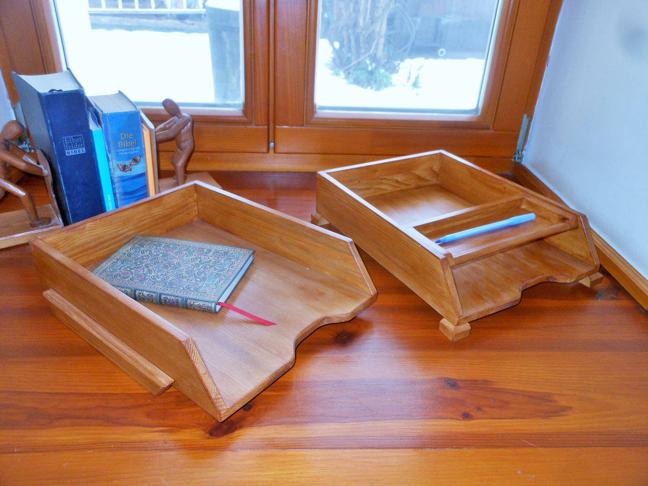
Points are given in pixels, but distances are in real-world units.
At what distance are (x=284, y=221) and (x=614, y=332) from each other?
0.50 metres

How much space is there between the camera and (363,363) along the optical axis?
0.60m

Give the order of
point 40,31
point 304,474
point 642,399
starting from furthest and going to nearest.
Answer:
point 40,31 > point 642,399 > point 304,474

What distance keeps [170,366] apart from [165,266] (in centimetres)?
20

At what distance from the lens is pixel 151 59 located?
104cm

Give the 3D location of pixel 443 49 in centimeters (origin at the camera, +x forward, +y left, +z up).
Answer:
(108, -27, 44)

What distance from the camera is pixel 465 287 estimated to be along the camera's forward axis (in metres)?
0.70

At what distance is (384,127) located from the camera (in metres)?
1.12

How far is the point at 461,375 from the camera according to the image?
59 cm

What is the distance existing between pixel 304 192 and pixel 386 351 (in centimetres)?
51

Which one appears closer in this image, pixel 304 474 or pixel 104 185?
pixel 304 474

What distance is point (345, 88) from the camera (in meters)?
1.11

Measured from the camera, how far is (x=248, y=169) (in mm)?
1139

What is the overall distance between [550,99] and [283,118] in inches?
24.0

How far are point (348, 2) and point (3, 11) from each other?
0.67m

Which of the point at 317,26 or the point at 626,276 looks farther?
the point at 317,26

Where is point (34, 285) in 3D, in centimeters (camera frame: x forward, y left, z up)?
(71, 43, -6)

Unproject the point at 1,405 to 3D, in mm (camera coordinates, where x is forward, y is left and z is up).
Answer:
(516, 348, -176)

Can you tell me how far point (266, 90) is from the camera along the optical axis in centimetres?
106

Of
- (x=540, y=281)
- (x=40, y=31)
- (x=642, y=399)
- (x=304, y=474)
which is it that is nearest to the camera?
(x=304, y=474)

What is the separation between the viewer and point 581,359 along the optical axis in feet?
2.06

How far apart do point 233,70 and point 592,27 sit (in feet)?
2.43
